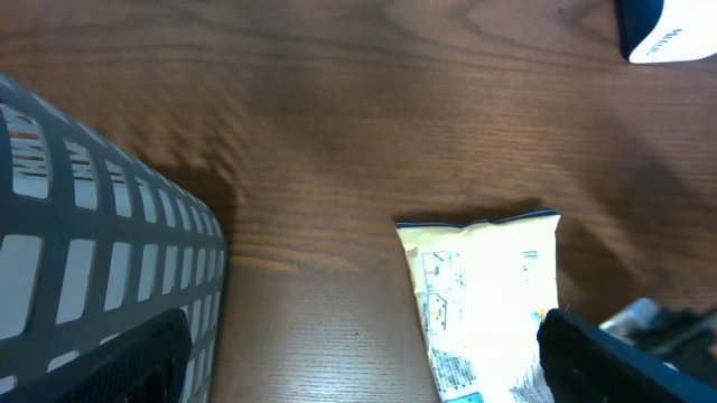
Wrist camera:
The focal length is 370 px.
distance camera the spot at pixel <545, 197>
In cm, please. 33.5 cm
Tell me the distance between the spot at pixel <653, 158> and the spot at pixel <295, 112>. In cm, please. 34.3 cm
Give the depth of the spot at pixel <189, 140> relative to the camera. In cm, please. 34.3 cm
